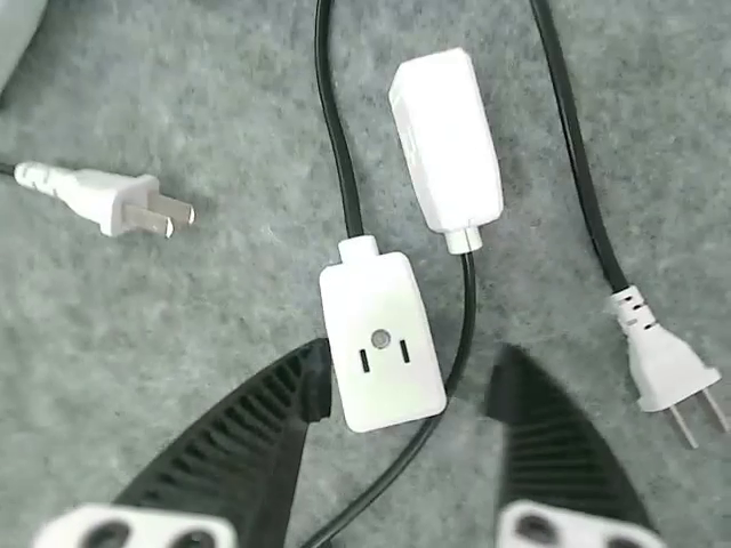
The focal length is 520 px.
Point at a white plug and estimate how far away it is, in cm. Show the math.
Position in the image: (382, 345)
Edge pixels: (355, 237), (399, 423)
Apparent span = √((399 - 355)² + (423 - 237)²) = 191 px
Physical span ≈ 5.4 cm
Depth = focal length × physical span / apparent span = 520 × 5.4 / 191 = 14.7 cm
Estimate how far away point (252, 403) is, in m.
0.106
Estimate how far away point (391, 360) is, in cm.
14.3
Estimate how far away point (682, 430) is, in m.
0.174
